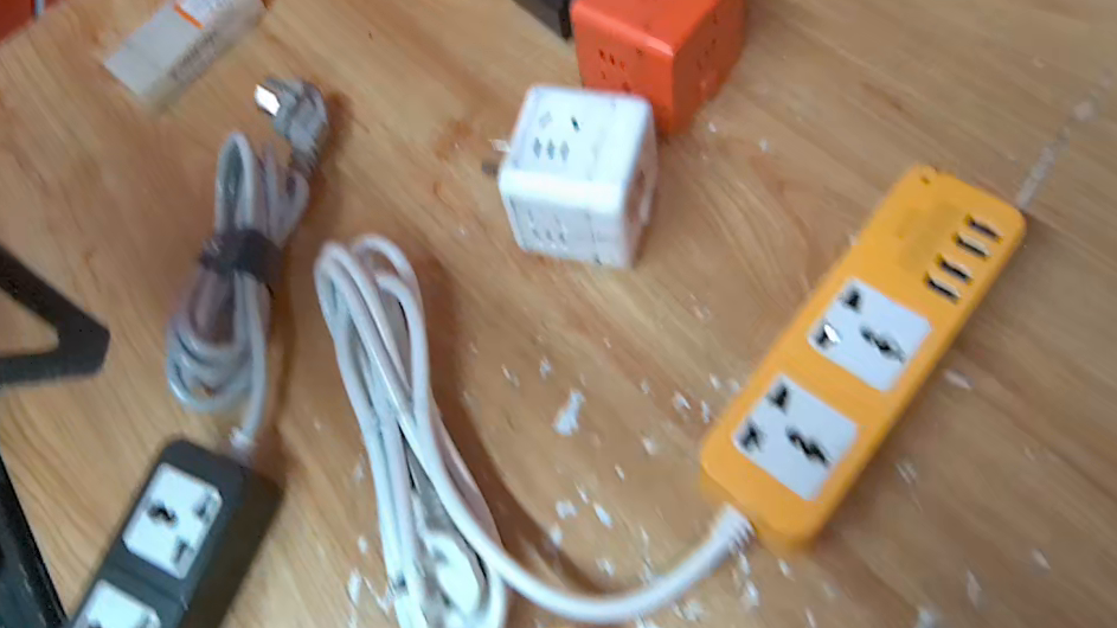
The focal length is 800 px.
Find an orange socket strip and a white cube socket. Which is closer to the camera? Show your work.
Orange socket strip: at (855, 357), depth ≈ 31.0 cm
White cube socket: at (578, 165), depth ≈ 34.7 cm
Compare the depths: 31.0 < 34.7
Closer to the camera: orange socket strip
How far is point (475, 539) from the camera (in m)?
0.313
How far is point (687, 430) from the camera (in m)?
0.343
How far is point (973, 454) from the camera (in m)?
0.313
